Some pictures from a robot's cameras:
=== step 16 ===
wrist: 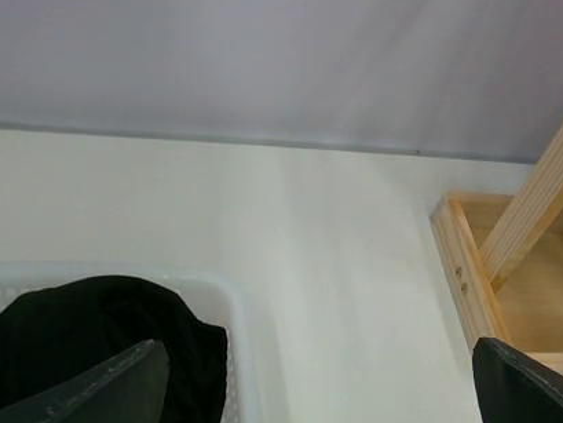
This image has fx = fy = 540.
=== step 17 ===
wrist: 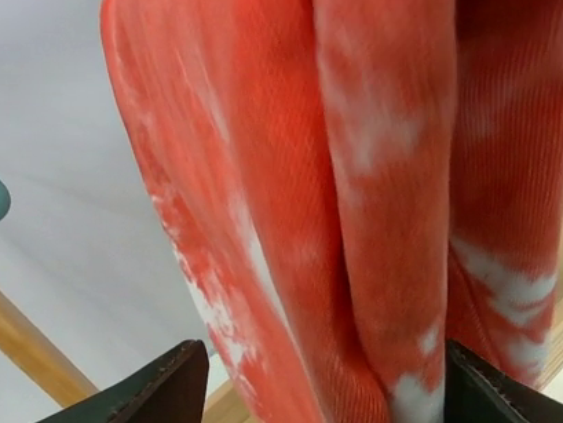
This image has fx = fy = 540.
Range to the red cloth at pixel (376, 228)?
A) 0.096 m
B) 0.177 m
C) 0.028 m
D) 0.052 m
A)
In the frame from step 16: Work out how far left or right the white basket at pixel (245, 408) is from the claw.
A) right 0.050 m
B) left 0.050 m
B)
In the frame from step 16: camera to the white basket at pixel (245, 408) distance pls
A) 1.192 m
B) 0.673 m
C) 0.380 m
C)
